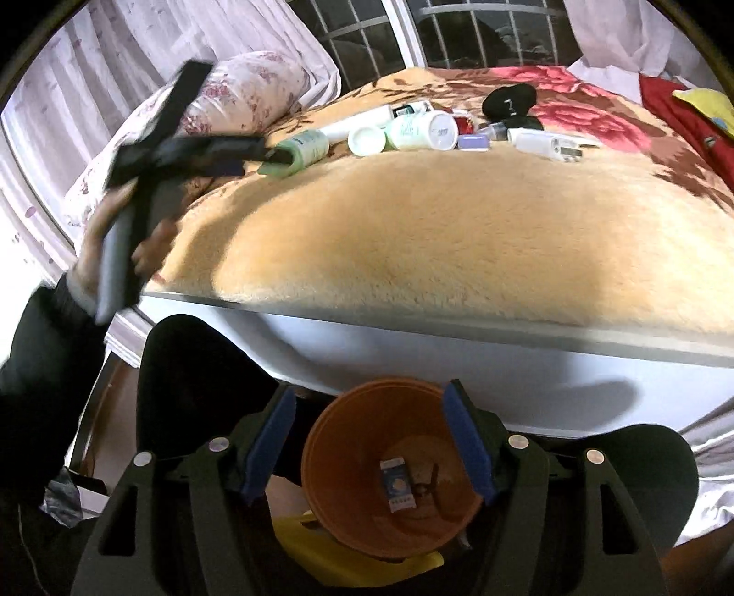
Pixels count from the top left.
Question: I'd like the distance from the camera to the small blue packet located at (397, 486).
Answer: about 48.0cm

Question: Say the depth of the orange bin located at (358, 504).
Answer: about 42.5cm

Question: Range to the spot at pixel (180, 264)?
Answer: about 27.2cm

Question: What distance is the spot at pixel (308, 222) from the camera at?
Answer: about 19.8cm

